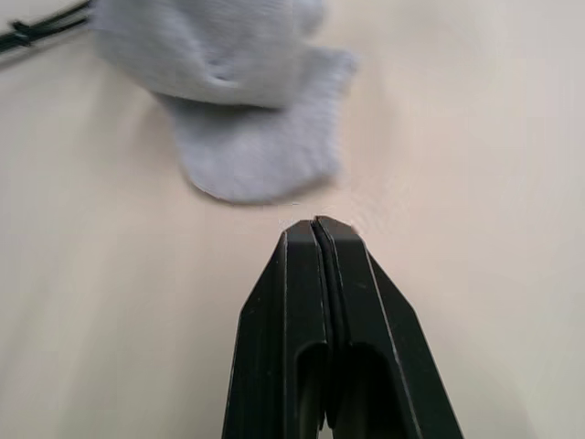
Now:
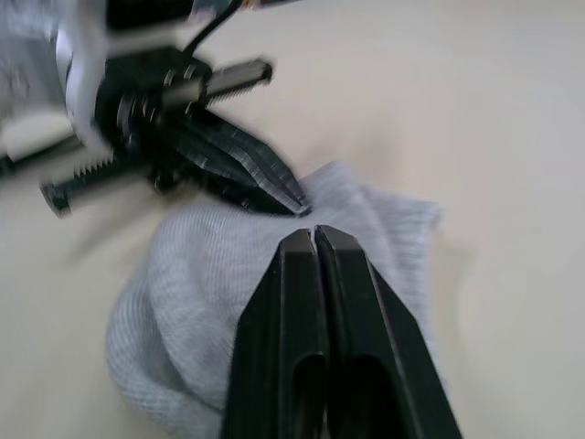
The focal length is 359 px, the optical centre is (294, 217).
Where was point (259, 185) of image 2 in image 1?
moved
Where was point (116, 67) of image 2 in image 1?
out of view
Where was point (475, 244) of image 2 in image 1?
[396, 103]
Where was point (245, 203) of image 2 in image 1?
moved
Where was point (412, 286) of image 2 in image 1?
[344, 134]
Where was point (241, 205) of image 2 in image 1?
moved
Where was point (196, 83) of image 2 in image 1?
out of view
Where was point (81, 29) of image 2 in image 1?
out of view
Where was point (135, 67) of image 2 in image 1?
out of view
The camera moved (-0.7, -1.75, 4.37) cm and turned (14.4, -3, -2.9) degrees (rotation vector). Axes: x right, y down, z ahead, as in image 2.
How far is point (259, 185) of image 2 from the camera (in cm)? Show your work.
In image 1: it moved, so can't triangulate
Depth by eye ≈ 13.5 cm
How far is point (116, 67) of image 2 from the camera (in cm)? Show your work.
In image 1: out of view, so can't triangulate
Depth by eye ≈ 14.4 cm
